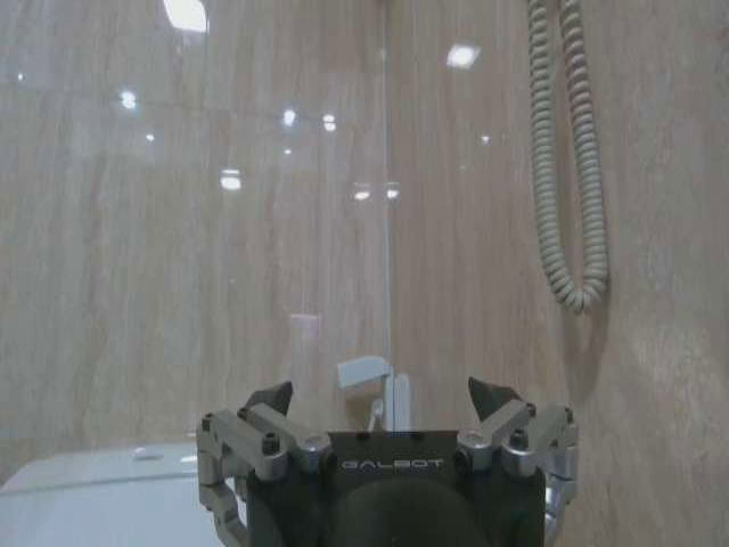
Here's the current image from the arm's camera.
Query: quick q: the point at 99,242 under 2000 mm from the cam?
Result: yes
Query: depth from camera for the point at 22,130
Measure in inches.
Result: approximately 32.7 in
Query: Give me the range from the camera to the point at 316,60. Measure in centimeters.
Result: approximately 100.4 cm
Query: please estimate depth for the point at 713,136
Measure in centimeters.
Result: approximately 22.1 cm
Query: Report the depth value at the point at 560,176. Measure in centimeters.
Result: approximately 34.9 cm
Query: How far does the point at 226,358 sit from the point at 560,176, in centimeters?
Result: approximately 74.9 cm
